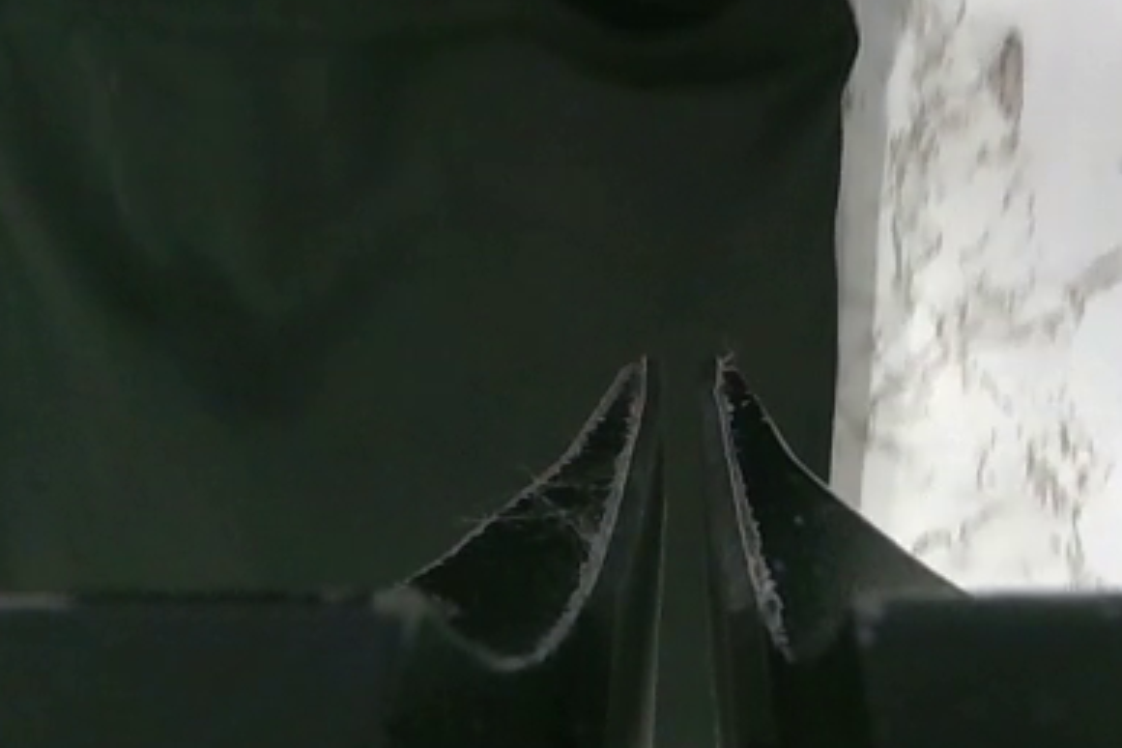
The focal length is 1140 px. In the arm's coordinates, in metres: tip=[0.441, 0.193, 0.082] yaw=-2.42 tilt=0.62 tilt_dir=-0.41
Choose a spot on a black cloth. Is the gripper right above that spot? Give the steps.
Black cloth: pixel (329, 27)
Where the gripper would land: (781, 247)
Error right in the image: about -0.087 m
Error up in the image: about 0.038 m
Image right, in the arm's axes = (cos(yaw), sin(yaw)) = (cos(-2.42), sin(-2.42)) = (-0.751, -0.661)
Image up, in the arm's axes = (-sin(yaw), cos(yaw)) = (0.661, -0.751)
Move = error right * image right + error up * image up = -0.087 * (-0.751, -0.661) + 0.038 * (0.661, -0.751) = (0.090, 0.029) m
New position = tip + move = (0.441, 0.193) + (0.090, 0.029) = (0.531, 0.222) m
Distance to move = sqrt(0.090^2 + 0.029^2) = 0.095 m
Lined up (within 0.02 m)? 0.095 >= 0.02, so no
